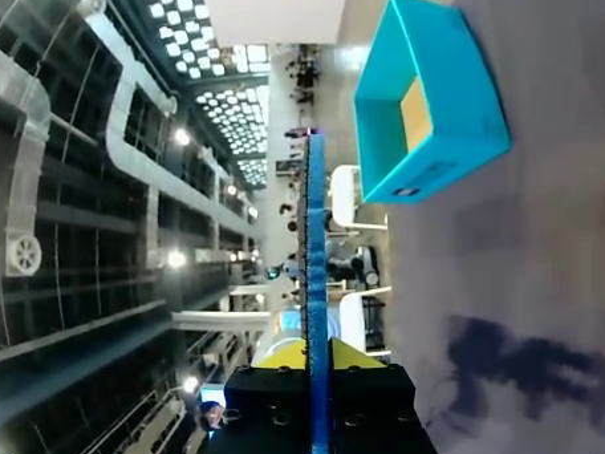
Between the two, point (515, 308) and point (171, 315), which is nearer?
point (515, 308)

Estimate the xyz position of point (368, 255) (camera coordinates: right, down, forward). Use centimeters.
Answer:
(84.3, 36.6, 351.1)

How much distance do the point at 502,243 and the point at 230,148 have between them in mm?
7461

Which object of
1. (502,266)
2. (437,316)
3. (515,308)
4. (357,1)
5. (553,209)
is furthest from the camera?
(357,1)

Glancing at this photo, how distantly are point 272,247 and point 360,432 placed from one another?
22.322 ft

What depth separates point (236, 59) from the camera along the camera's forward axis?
5889 millimetres

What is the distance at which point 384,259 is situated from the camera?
3.23m

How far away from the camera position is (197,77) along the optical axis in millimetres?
6225

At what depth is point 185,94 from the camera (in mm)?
6290

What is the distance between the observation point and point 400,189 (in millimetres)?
536

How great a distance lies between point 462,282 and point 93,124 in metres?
5.37

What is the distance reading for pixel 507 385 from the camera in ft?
0.94

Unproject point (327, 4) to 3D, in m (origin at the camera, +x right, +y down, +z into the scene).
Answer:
(0.357, -3.996, 3.828)

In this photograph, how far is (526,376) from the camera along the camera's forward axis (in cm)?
25.2

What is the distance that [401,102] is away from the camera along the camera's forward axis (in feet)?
2.25

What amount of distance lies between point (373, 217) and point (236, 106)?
17.181 feet

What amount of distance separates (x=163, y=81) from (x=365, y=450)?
7.27 m

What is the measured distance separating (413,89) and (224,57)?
22.134 ft

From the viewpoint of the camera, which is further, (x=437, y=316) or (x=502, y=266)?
(x=437, y=316)

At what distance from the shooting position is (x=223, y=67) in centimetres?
598.0

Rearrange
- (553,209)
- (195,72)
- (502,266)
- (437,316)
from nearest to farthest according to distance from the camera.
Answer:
(553,209) → (502,266) → (437,316) → (195,72)

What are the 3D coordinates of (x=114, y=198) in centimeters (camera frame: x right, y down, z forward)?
(-354.2, -55.9, 438.2)

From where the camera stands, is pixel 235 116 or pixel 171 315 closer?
pixel 171 315
